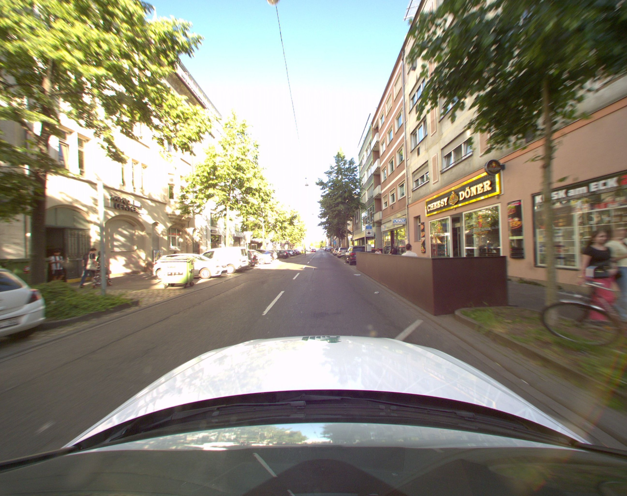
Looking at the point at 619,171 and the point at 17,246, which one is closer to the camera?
the point at 619,171

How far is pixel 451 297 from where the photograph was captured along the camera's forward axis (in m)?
5.19

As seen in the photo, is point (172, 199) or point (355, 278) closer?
point (355, 278)

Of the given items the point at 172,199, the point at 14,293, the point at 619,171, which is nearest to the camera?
the point at 14,293

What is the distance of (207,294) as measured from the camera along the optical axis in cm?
844

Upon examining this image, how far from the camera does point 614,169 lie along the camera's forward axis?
17.7ft

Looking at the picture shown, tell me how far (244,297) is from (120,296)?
3.57 m

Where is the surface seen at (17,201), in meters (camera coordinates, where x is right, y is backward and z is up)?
(-7.63, -5.95, 1.12)

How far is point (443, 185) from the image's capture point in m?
12.9

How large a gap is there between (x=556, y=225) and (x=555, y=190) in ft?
3.19

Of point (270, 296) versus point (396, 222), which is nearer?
point (270, 296)

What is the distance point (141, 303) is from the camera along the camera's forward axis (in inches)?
287

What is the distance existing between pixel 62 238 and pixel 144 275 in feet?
14.2

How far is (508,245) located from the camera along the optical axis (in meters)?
8.52

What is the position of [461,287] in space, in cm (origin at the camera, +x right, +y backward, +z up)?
(319, -521, -89)

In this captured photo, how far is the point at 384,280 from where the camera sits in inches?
365

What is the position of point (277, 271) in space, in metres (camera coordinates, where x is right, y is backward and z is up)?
(-2.84, -16.62, -1.70)

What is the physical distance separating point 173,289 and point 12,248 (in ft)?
21.1

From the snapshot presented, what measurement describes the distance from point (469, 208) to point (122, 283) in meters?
17.3

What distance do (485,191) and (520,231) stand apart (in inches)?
88.3

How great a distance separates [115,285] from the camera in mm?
11439

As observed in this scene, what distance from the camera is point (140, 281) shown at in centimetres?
1264

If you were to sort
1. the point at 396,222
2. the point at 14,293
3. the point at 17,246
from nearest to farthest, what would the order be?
the point at 14,293
the point at 17,246
the point at 396,222
